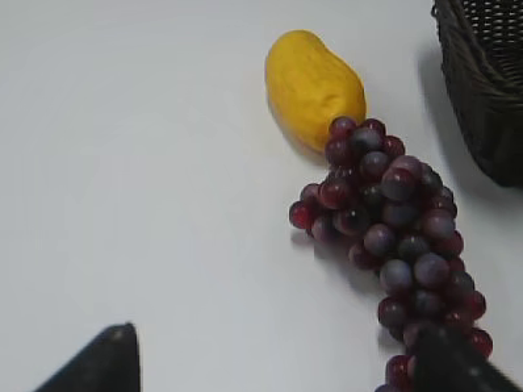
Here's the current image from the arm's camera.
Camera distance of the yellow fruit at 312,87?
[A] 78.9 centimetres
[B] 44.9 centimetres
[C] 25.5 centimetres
B
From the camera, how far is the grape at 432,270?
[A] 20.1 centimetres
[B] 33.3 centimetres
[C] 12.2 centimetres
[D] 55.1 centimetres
B
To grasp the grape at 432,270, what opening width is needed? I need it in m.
0.017 metres.
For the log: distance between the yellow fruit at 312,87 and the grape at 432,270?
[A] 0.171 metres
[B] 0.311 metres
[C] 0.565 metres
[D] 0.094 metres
A
